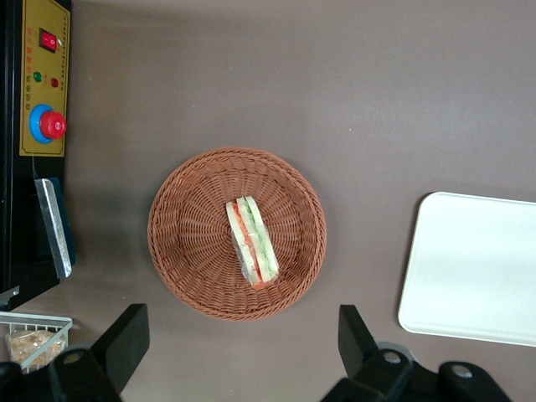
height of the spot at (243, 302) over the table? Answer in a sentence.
Measured up from the table, the spot at (243, 302) is at 3.6 centimeters.
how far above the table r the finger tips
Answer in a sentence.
The tool tip's height over the table is 41.2 centimeters.
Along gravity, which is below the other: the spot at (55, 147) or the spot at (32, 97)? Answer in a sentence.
Of the spot at (55, 147) and the spot at (32, 97), the spot at (55, 147) is lower.
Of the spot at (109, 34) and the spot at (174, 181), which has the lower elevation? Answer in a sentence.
The one that's lower is the spot at (109, 34).
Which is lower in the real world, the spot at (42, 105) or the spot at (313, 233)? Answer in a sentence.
Of the spot at (42, 105) and the spot at (313, 233), the spot at (313, 233) is lower.
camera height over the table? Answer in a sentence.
The lens's height over the table is 56.4 centimeters.
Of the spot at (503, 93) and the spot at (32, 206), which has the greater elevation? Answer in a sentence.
The one that's higher is the spot at (32, 206).
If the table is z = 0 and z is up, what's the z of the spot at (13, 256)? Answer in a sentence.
Measured up from the table, the spot at (13, 256) is at 13.9 centimeters.
